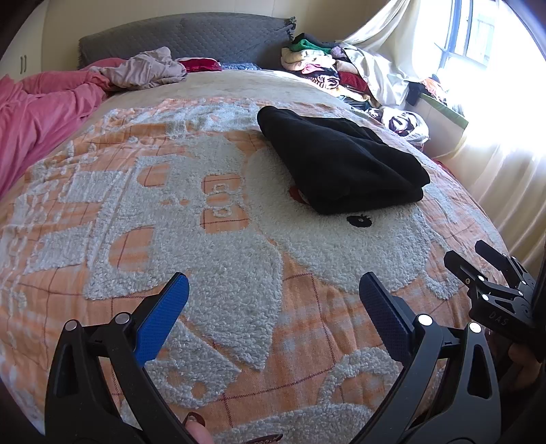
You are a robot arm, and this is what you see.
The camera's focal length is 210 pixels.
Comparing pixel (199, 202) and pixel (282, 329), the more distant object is pixel (199, 202).
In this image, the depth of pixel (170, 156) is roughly twenty-eight centimetres.
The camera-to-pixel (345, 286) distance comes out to sixteen centimetres.
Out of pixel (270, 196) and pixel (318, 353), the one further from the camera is pixel (270, 196).
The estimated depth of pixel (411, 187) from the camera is twenty-four centimetres.
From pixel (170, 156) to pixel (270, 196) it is seventeen centimetres.
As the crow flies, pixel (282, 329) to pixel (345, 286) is seven centimetres.
